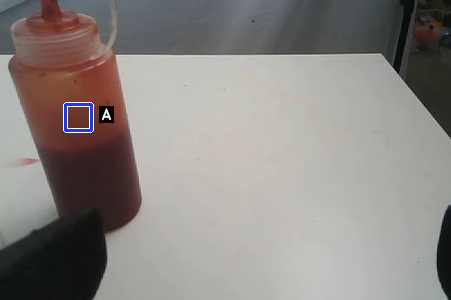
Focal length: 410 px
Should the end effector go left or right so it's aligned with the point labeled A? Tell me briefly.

Should be left.

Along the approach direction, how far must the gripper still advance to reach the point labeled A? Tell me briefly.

About 17.4 centimeters.

